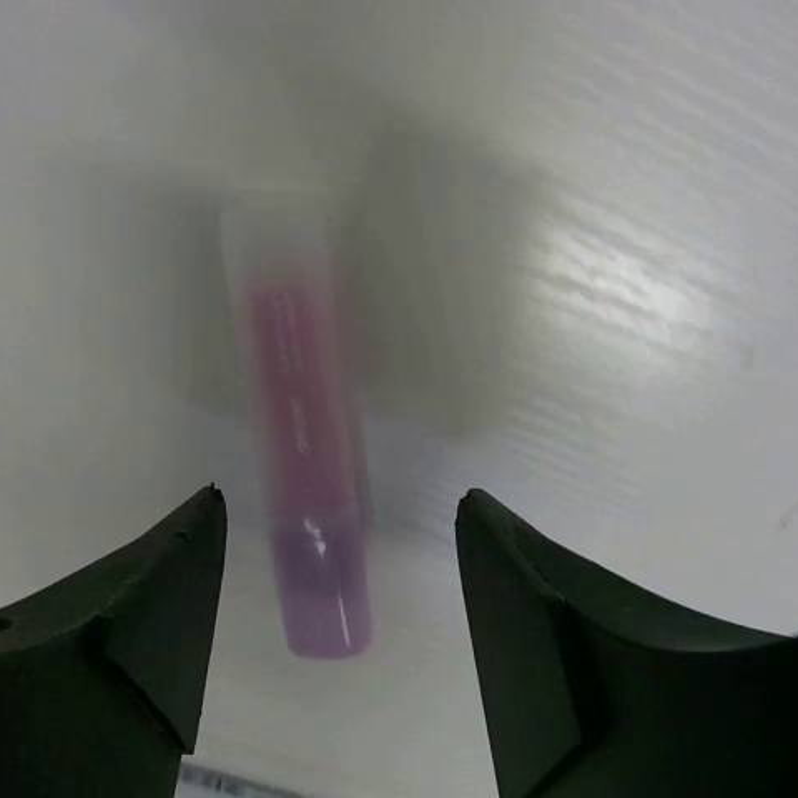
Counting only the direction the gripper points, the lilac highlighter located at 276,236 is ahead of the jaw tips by 0.045m.
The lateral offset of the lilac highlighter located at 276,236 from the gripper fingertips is 0.014m to the left.
